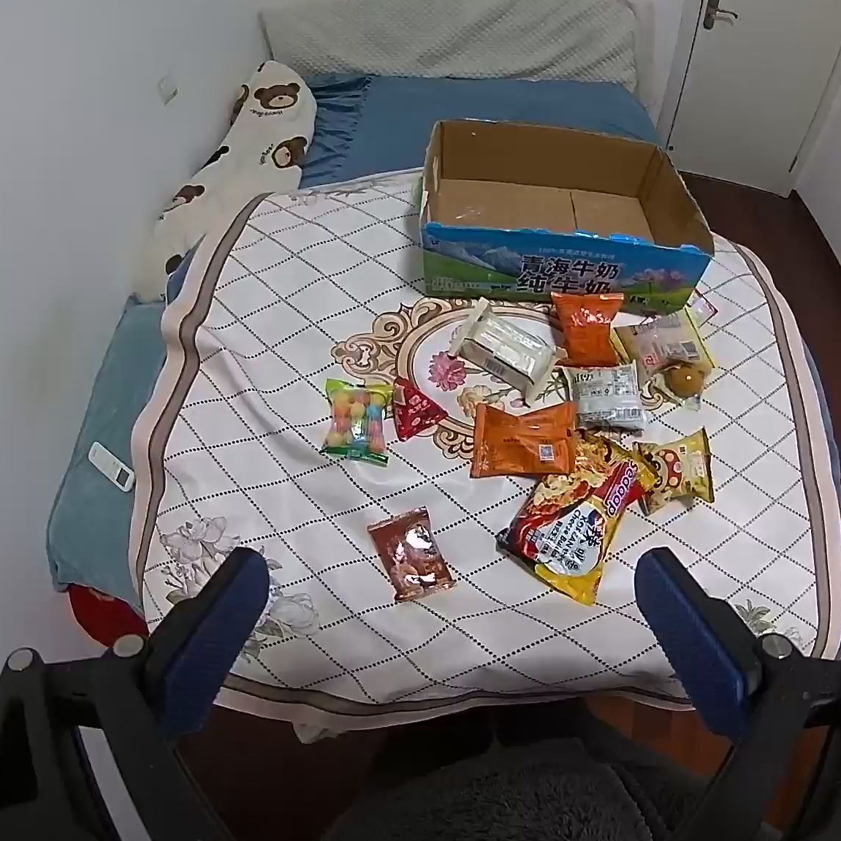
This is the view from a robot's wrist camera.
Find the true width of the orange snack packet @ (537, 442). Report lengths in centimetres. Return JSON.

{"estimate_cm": 6.2}

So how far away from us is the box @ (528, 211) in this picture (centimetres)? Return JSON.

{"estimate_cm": 60.0}

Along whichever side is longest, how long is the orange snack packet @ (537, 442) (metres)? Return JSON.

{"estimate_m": 0.108}

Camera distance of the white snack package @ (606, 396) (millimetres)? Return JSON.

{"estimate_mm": 481}

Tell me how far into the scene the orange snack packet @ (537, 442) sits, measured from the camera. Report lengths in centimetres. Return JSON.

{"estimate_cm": 46.2}

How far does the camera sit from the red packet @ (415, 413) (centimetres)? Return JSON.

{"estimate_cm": 50.0}

